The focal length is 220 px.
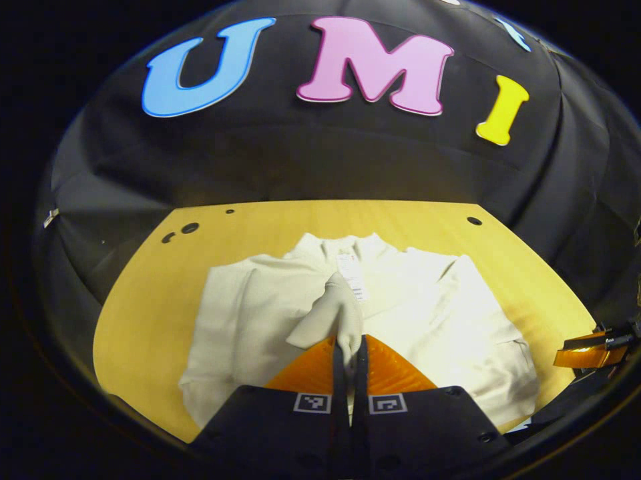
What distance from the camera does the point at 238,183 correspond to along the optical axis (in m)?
0.554

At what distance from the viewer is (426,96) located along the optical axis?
354mm

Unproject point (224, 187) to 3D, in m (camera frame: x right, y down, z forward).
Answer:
(-0.284, -0.172, 0.559)

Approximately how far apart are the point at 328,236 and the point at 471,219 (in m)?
0.474

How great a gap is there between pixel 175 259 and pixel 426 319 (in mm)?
529

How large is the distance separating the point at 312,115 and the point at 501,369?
0.661m

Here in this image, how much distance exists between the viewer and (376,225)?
520mm

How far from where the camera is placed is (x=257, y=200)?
611 mm

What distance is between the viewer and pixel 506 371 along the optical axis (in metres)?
0.167

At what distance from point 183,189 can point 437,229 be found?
75.0cm

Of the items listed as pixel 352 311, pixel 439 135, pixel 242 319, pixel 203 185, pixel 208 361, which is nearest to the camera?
pixel 352 311

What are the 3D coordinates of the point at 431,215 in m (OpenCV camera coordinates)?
(0.328, -0.085, 0.571)

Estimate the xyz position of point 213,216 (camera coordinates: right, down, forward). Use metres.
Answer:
(-0.323, -0.080, 0.580)

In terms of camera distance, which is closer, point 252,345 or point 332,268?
point 252,345

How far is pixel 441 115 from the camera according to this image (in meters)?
0.390

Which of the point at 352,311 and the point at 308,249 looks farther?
the point at 308,249

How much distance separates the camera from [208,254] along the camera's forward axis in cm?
43.5

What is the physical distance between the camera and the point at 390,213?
57.6 cm

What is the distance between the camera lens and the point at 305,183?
0.573 meters

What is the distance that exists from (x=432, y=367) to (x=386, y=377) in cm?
19.7

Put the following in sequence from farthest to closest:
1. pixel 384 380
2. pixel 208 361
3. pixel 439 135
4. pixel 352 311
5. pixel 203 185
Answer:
pixel 203 185 → pixel 439 135 → pixel 208 361 → pixel 352 311 → pixel 384 380

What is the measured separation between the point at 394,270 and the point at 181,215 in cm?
65.5
